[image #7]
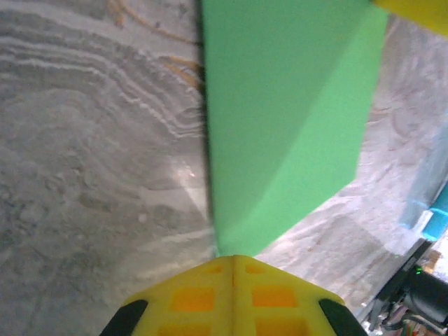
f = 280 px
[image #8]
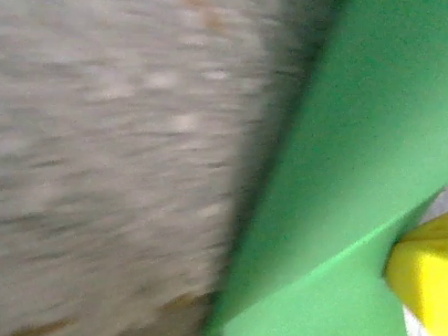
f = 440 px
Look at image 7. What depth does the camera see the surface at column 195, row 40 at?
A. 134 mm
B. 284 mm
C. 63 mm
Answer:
C
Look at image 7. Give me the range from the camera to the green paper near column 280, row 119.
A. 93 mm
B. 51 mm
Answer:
A
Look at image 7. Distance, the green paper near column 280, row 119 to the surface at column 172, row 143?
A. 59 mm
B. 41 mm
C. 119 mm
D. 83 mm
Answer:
B
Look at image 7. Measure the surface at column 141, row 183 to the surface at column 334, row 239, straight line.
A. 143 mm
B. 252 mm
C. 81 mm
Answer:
A
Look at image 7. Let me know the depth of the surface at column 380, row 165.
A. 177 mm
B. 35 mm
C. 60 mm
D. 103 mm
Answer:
A
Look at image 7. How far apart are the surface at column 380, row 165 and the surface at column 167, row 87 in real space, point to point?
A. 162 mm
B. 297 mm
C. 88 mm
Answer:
A
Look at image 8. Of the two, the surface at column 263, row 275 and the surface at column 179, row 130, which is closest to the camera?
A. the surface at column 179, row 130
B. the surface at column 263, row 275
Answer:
A
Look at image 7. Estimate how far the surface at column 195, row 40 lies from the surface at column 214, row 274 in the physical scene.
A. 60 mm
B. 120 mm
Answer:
A
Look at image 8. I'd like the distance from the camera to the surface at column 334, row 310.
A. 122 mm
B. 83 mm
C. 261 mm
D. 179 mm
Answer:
A
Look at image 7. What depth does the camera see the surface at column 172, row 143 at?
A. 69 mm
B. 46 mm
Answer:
A
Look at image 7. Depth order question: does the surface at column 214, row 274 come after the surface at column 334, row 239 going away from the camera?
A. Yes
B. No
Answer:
B
